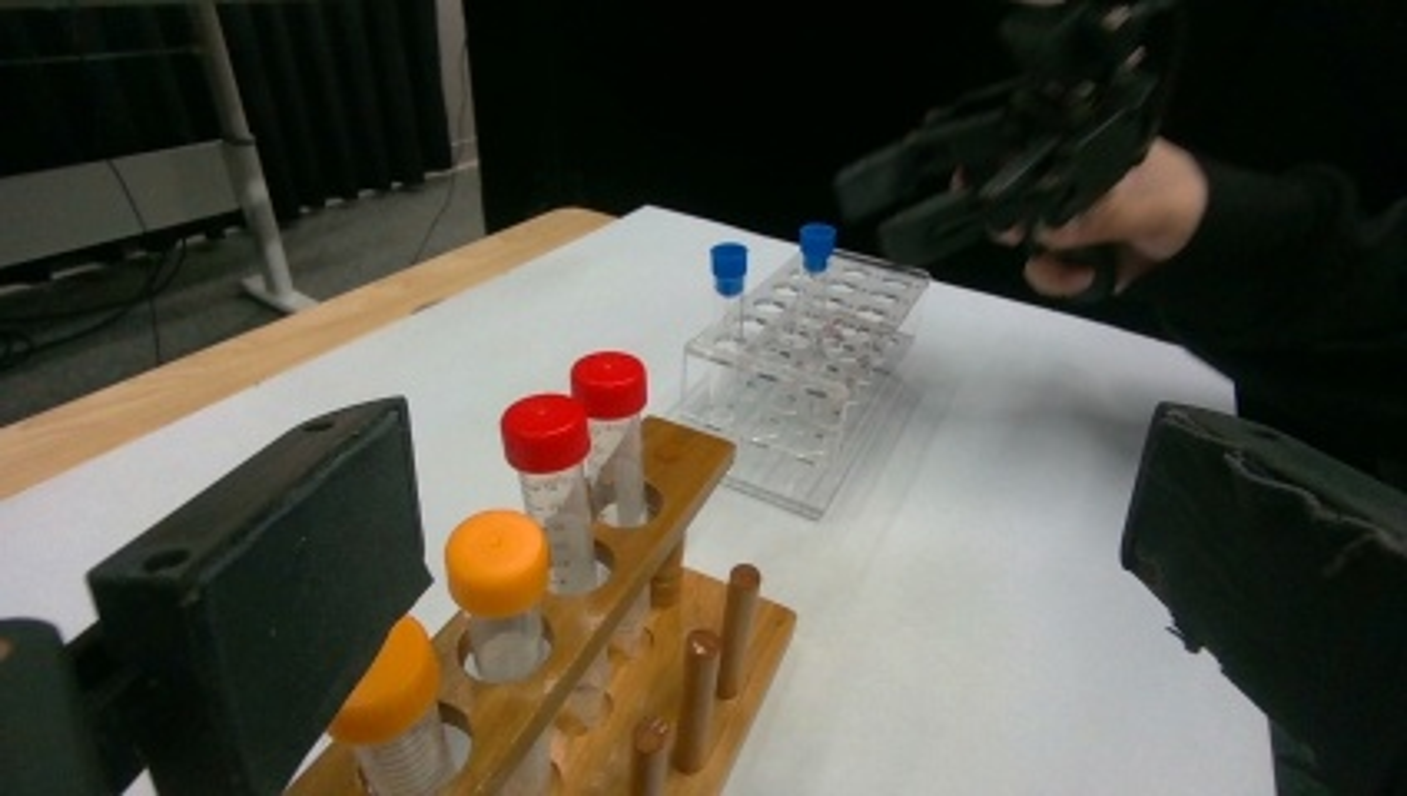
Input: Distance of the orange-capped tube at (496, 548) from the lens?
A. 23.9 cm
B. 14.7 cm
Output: B
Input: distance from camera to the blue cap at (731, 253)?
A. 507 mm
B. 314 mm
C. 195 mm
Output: B
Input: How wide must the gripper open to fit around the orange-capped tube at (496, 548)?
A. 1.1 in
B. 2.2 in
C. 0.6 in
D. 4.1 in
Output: C
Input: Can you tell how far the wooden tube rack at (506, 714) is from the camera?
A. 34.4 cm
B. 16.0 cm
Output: B
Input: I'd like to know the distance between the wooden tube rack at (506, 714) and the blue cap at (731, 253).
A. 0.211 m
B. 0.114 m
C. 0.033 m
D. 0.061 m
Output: A
